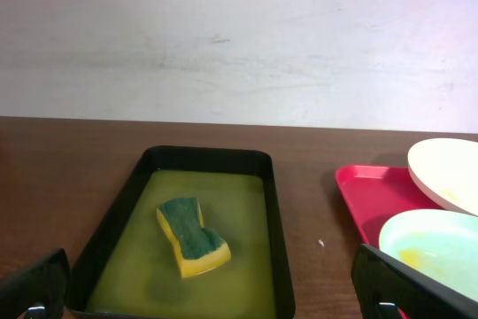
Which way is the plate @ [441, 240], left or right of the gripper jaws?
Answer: Right
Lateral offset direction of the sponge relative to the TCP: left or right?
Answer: Left
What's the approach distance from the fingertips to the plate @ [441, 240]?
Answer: 0.18 m
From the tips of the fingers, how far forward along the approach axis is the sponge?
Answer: 0.15 m
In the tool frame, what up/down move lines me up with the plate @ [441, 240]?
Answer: 0.16 m down
